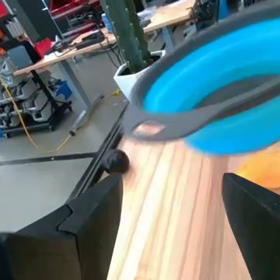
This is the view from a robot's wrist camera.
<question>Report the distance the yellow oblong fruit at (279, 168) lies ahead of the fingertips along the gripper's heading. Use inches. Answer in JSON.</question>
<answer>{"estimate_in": 8.9}</answer>
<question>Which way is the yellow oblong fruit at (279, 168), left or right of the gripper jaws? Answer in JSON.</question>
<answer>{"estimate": "right"}</answer>
